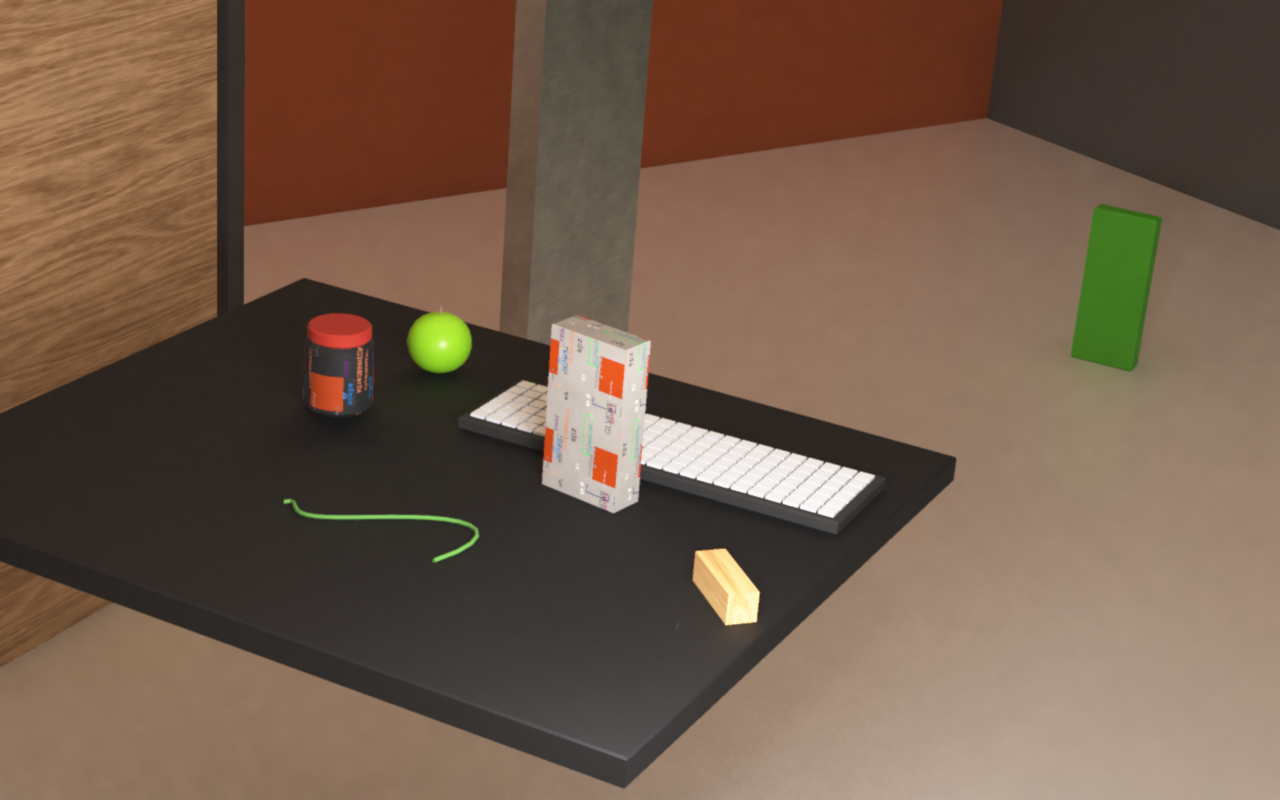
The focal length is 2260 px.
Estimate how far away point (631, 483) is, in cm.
223.6
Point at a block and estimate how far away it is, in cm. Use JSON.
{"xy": [725, 586], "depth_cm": 203.7}
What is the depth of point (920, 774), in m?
3.18
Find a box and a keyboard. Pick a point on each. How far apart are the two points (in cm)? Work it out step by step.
Box: pixel (595, 412), depth ≈ 220.5 cm
Keyboard: pixel (703, 463), depth ≈ 231.1 cm
Difference in the image plane ≈ 12.0 cm
Depth difference = 231.1 - 220.5 = 10.6 cm
Straight-line distance = sqrt(difference in the image plane^2 + depth difference^2) = sqrt(12.0^2 + 10.6^2) = 16.0 cm
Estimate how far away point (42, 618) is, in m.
3.31
